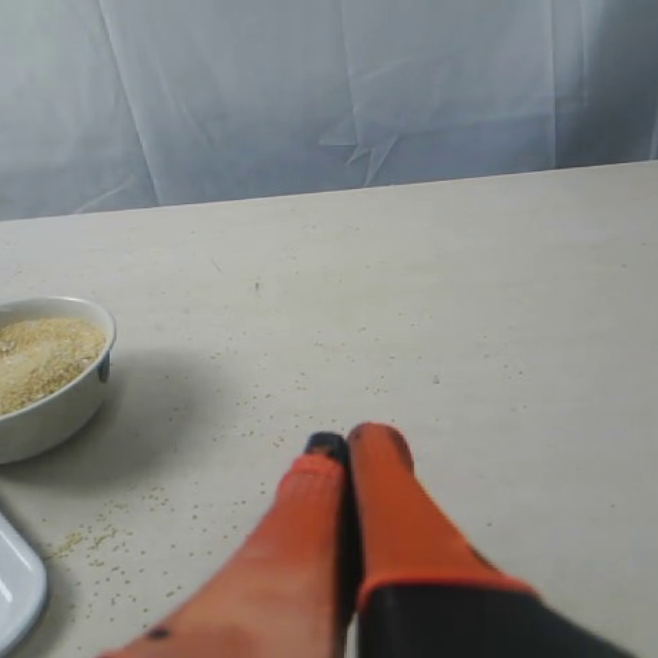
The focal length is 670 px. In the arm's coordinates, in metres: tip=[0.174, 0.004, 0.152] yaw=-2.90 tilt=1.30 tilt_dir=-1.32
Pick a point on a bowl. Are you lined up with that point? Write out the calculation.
Bowl: at (19, 417)
Going straight down, the gripper lands: below the picture
Offset right in the picture: about -0.165 m
Offset up in the picture: about 0.162 m
Picture right, in the arm's axes = (cos(yaw), sin(yaw)) = (cos(-2.90), sin(-2.90)) = (-0.971, -0.239)
Picture up, in the arm's axes = (-sin(yaw), cos(yaw)) = (0.239, -0.971)
Move = offset right * picture right + offset up * picture up = -0.165 * (-0.971, -0.239) + 0.162 * (0.239, -0.971) = (0.199, -0.118) m
Target = tip + move = (0.174, 0.004) + (0.199, -0.118) = (0.373, -0.114) m
Distance to move = sqrt(0.199^2 + (-0.118)^2) = 0.231 m
Lined up (within 0.02 m)? 0.231 >= 0.02, so no
